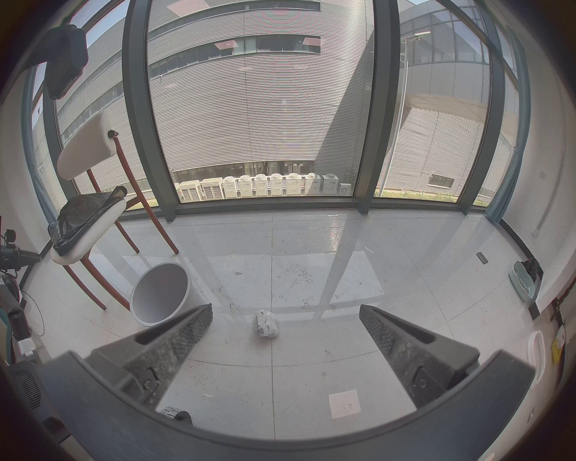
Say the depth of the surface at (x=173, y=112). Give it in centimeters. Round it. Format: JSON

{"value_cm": 71}

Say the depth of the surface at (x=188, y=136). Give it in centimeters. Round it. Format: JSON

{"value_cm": 83}

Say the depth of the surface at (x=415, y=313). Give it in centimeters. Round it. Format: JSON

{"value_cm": 52}

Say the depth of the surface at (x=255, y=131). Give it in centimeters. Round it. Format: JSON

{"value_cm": 86}

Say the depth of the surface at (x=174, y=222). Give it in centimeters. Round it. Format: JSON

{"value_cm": 102}

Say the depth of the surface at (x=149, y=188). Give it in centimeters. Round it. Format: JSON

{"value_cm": 98}

